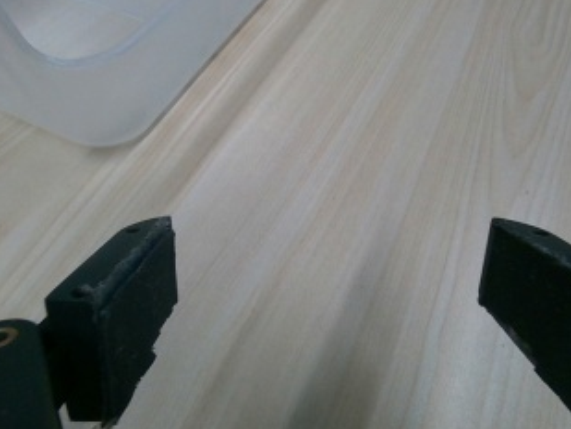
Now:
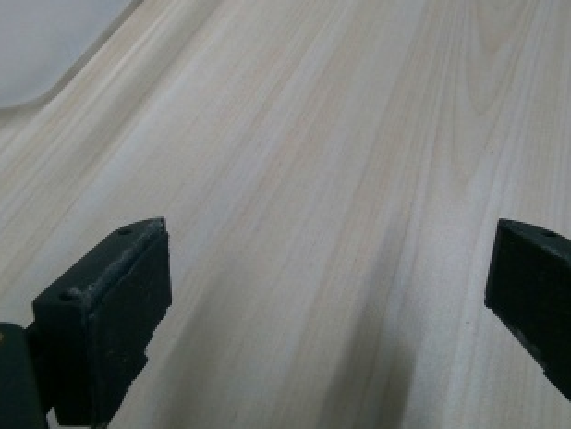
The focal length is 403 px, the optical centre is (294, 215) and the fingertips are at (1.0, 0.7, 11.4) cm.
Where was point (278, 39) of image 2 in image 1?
[332, 89]
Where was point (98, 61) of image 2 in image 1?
[181, 106]
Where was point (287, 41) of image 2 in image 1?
[340, 90]
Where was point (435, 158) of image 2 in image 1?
[473, 196]
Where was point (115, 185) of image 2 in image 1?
[195, 212]
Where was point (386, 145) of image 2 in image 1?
[428, 183]
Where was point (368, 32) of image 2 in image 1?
[412, 82]
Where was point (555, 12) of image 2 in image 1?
out of view
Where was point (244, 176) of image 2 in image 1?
[303, 208]
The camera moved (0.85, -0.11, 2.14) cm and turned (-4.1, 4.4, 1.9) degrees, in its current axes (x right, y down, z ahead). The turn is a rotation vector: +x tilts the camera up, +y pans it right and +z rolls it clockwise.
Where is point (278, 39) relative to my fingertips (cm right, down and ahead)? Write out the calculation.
Match in image 1: (332, 89)
Lens distortion: small
With the camera's turn undone = (332, 89) rotated by (4.1, -4.4, -1.9) degrees = (297, 56)
Disparity in x = 297 − 278 = 19 px
Pixels from centre = 297 − 294 = 3 px
Depth = (focal length × move right − pixels from centre × move ahead) / disparity = (403 × 0.85 − 3 × 2.14) / 19 = (342.55 − 6.42) / 19 = 336.13 / 19 = 17.7 cm
Right of the camera = (x − centre x) × depth / focal length = (278 − 294) × 17.7 / 403 = -0.7 cm
Down from the camera = (y − centre y) × depth / focal length = (39 − 215) × 17.7 / 403 = -7.7 cm
From the fingertips = (right, down, depth) − fingertips = (-0.7, -7.7, 17.7) − (1.0, 0.7, 11.4) = (-1.7, -8.4, 6.3) cm
Would closing now pinch that exact spot? no
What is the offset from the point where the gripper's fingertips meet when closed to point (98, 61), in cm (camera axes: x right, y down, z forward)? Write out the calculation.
Match in image 1: (181, 106)
Lens distortion: small
With the camera's turn undone = (181, 106) rotated by (4.1, -4.4, -1.9) degrees = (140, 76)
Disparity in x = 140 − 98 = 42 px
Pixels from centre = 140 − 294 = -154 px
Depth = (focal length × move right − pixels from centre × move ahead) / disparity = (403 × 0.85 − (-154) × 2.14) / 42 = (342.55 − (-329.56)) / 42 = 672.11 / 42 = 16.0 cm
Right of the camera = (x − centre x) × depth / focal length = (98 − 294) × 16.0 / 403 = -7.8 cm
Down from the camera = (y − centre y) × depth / focal length = (61 − 215) × 16.0 / 403 = -6.1 cm
From the fingertips = (right, down, depth) − fingertips = (-7.8, -6.1, 16.0) − (1.0, 0.7, 11.4) = (-8.8, -6.8, 4.6) cm
Would closing now pinch that exact spot? no
